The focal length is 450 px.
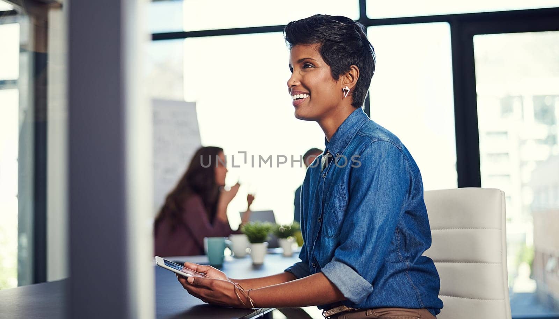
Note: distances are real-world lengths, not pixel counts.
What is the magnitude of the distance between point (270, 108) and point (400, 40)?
1169 mm

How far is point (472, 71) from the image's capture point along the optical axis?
3520 millimetres

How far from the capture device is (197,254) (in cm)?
280

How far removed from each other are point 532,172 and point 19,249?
13.0ft

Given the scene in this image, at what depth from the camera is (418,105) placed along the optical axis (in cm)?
358

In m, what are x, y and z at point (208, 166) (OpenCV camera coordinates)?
(-0.50, 0.05, 3.22)

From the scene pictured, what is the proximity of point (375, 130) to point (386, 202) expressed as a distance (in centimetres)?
21

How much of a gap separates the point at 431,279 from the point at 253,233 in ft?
3.40

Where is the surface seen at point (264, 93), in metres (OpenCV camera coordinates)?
(-0.13, -0.55, 3.80)

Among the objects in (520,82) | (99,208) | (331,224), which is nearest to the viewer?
(99,208)

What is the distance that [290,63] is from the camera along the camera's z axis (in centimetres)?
129

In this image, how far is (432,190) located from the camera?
139cm

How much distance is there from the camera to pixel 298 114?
1.24m

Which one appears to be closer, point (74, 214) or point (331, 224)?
point (74, 214)

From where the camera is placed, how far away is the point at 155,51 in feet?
13.4

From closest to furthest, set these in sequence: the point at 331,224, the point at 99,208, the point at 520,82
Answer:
the point at 99,208, the point at 331,224, the point at 520,82

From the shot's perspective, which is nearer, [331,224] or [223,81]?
[331,224]

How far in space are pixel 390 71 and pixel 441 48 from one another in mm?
439

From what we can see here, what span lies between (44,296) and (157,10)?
351cm

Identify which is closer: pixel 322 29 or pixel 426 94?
pixel 322 29

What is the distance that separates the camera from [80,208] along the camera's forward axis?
28cm

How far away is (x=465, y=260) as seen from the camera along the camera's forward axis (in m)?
1.30

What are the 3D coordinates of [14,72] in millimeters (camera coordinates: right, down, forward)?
(-2076, -683, 3555)
